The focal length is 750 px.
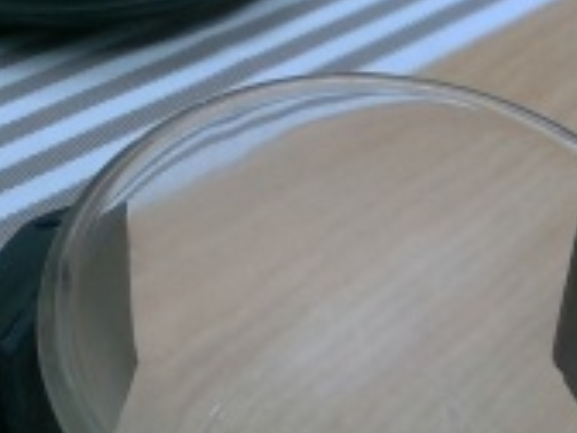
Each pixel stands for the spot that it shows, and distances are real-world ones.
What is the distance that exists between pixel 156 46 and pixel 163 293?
224 mm

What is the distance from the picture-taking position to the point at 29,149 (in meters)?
0.26

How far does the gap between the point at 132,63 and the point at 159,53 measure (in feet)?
0.04

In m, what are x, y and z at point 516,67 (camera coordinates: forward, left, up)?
(0.306, -0.093, 0.061)

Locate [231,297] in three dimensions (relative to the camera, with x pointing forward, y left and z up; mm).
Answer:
(118, 9, -13)

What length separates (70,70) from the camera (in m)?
0.30

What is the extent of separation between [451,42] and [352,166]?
224 millimetres

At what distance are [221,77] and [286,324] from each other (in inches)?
7.28

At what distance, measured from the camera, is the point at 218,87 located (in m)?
0.29

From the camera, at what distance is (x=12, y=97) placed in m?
0.28

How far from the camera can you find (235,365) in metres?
0.13

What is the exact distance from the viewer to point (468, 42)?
317 millimetres

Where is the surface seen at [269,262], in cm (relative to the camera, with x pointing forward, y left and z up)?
(11.8, 0.3, -0.7)

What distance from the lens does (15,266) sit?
0.271 ft

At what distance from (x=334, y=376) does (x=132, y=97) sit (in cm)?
17.8

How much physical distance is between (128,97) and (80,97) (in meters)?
0.02

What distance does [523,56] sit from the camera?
0.31 meters

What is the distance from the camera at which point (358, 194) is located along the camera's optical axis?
114 mm
